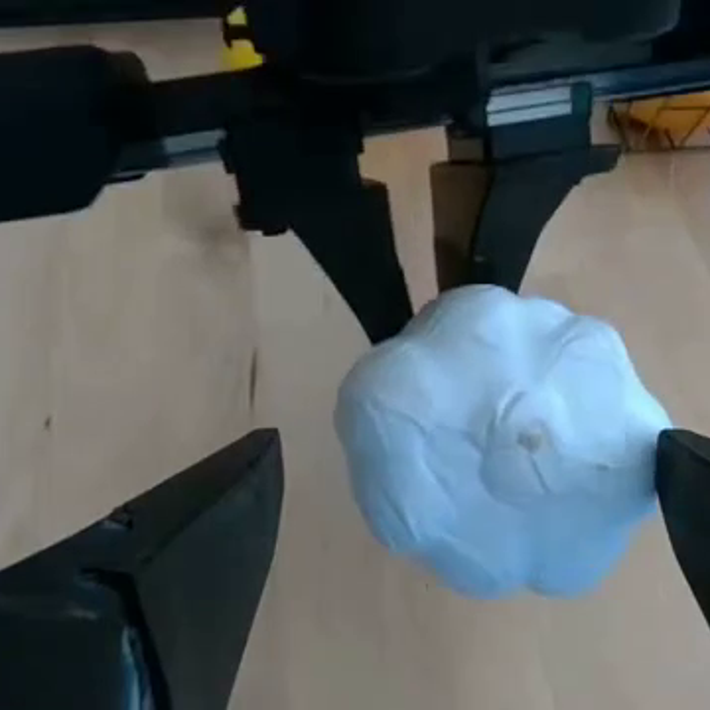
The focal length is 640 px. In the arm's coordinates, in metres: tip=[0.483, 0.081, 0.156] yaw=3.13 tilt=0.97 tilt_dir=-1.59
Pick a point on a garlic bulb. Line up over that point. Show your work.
Garlic bulb: pixel (501, 438)
Spot straight below the gripper: (466, 462)
Offset right in the image ≈ 0.006 m
Offset up in the image ≈ 0.002 m
Image right, in the arm's axes = (cos(yaw), sin(yaw)) = (cos(3.13), sin(3.13)) = (-1.000, 0.012)
Image up, in the arm's axes = (-sin(yaw), cos(yaw)) = (-0.012, -1.000)
Move = offset right * image right + offset up * image up = 0.006 * (-1.000, 0.012) + 0.002 * (-0.012, -1.000) = (-0.006, -0.002) m
New position = tip + move = (0.483, 0.081) + (-0.006, -0.002) = (0.477, 0.079) m
Distance to move = sqrt((-0.006)^2 + (-0.002)^2) = 0.006 m
Already lined up (within 0.02 m)? 0.006 < 0.02, so yes
